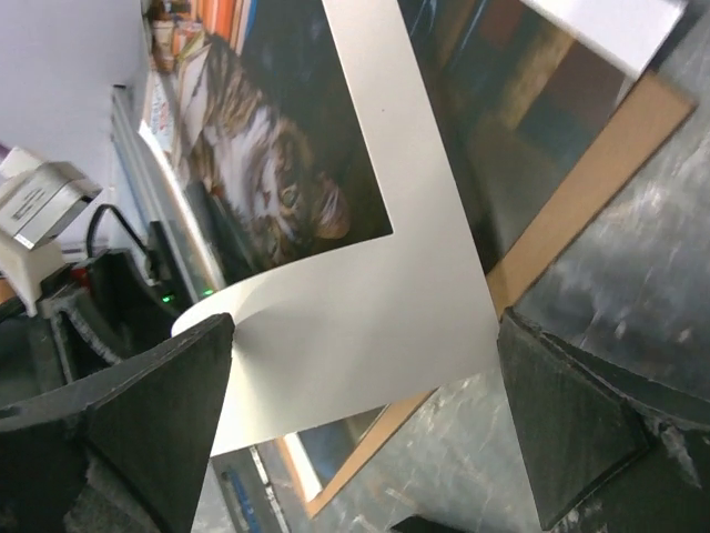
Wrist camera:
Is the brown backing board located at x=653, y=110 less than 0.2 m from where the fingers end?
=> yes
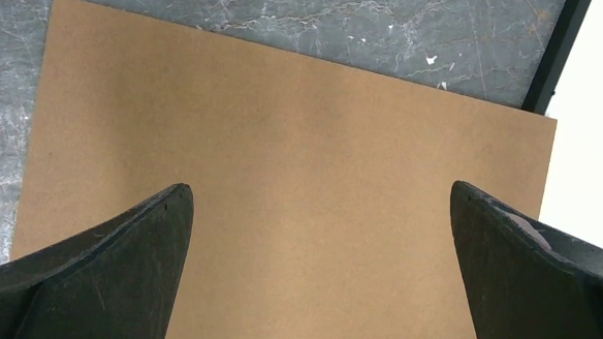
Is the brown backing board located at x=319, y=150 less than 0.07 m from where the fingers end?
=> no
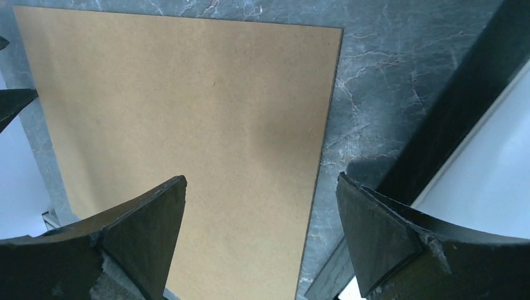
Is the brown backing board located at x=190, y=97 less than 0.04 m from where the fingers end?
=> no
